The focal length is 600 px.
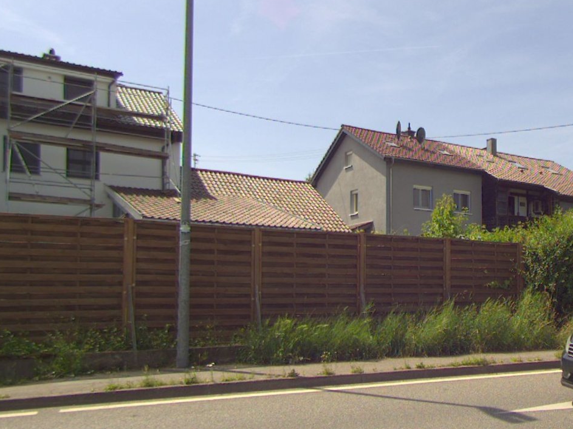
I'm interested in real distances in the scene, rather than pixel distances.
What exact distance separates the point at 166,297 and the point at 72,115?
16.8 meters

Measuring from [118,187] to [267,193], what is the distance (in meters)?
6.74

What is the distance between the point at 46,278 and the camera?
349 inches

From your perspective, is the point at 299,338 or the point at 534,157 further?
the point at 534,157

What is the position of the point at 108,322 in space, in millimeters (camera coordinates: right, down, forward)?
(-2448, 1487, 9003)

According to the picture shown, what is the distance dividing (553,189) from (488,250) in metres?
24.6

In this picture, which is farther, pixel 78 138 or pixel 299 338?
pixel 78 138

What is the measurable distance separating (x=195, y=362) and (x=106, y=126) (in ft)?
54.8

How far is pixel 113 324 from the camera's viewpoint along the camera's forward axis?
29.5ft

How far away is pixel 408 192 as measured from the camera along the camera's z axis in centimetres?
3239

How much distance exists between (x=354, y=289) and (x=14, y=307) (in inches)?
197

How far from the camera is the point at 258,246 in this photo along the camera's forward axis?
9.96 metres

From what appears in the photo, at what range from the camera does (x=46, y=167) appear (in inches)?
966

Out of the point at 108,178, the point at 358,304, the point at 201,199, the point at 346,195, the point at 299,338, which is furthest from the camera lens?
the point at 346,195

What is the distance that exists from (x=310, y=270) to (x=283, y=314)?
2.92 feet

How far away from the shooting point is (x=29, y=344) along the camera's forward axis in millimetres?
8675

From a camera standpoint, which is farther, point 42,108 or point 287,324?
point 42,108

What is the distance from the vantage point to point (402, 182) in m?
32.3

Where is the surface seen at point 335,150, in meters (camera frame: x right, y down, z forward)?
(3.05, -3.73, 37.16)

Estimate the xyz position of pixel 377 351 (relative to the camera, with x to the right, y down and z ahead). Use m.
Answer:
(1.46, 2.15, 9.55)

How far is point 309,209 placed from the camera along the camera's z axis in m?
27.1

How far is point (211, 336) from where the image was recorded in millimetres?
9467

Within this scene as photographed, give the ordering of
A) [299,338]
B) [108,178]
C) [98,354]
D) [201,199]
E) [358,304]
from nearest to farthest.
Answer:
[98,354]
[299,338]
[358,304]
[201,199]
[108,178]
